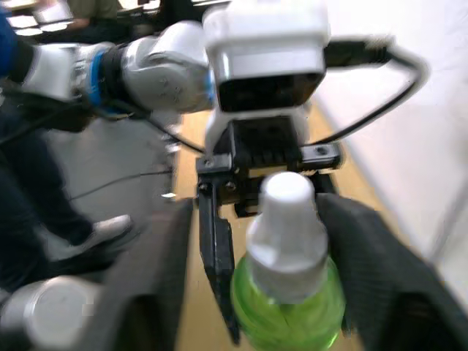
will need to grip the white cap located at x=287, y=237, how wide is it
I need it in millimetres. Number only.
23
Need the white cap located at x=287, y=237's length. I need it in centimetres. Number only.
3.9
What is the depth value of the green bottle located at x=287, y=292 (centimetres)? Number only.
8.3
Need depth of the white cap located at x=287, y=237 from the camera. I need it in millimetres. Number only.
77
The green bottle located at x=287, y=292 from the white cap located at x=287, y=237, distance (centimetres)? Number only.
1.9
